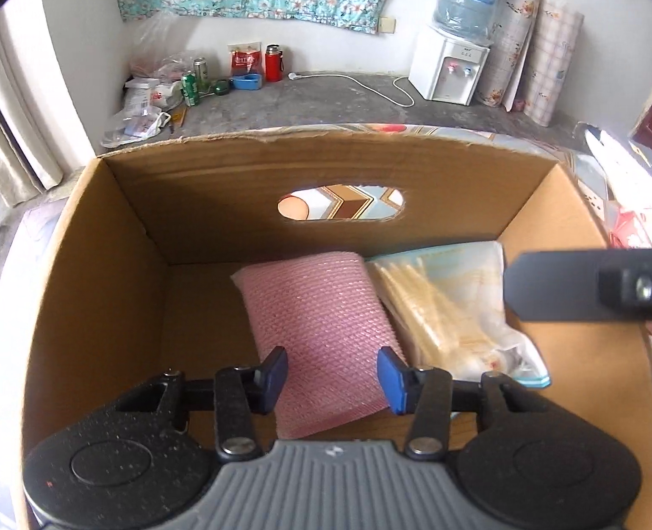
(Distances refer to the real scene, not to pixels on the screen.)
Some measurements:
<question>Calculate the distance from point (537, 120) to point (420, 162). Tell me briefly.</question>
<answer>approx 1848 millimetres</answer>
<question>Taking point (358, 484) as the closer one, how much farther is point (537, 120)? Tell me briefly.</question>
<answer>Roughly 1340 millimetres farther from the camera.</answer>
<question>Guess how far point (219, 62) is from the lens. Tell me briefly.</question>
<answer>It's 1270 millimetres away.</answer>
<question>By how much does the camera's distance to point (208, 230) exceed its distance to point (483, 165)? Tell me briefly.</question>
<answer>Close to 30 millimetres.</answer>
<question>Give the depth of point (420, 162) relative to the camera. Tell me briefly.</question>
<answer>Around 173 millimetres.</answer>
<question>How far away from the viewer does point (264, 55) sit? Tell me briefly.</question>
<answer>Estimated at 1247 millimetres.</answer>
